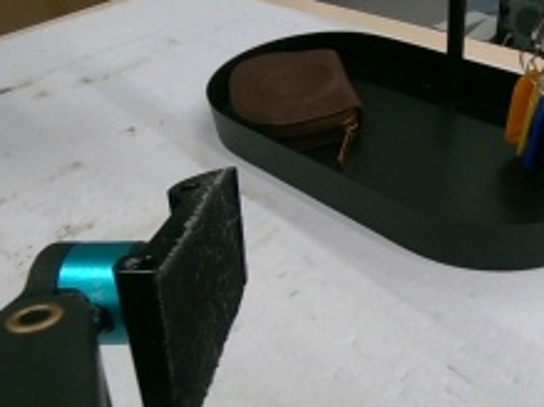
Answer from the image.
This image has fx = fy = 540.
> I'm wondering how far the surface at x=18, y=227 is from the surface at x=229, y=239. Report lengths in cm.
~27.7 cm
> The surface at x=396, y=363 closer than 40 cm to the lens? Yes or no?
yes
> Please tell me the depth of the surface at x=460, y=75 as seen from the camera. Report lengths in cm.
~36.6 cm
> Depth of the surface at x=50, y=264 from the viewer, in cm?
~9.2 cm
> Camera distance of the surface at x=450, y=165, in cm?
~32.5 cm
> What depth does the camera see the surface at x=229, y=239 at, in cm?
~11.2 cm
